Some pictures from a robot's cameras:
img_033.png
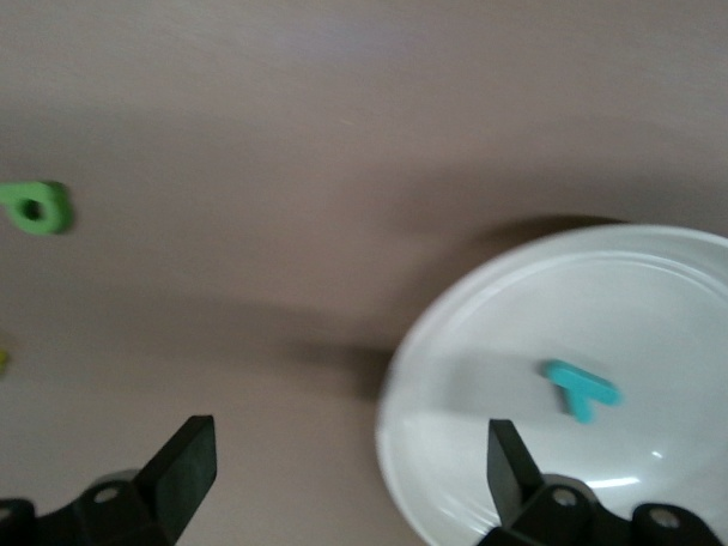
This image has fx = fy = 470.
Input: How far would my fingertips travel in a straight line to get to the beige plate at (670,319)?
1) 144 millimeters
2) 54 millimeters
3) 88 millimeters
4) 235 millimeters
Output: 1) 144 millimeters
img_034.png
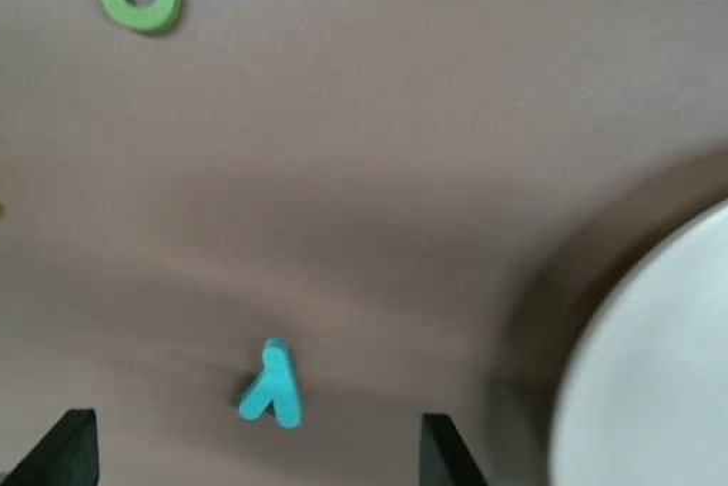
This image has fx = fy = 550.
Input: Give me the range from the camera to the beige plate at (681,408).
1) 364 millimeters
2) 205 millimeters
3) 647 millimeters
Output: 2) 205 millimeters
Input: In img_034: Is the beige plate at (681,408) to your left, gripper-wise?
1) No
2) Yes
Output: 1) No
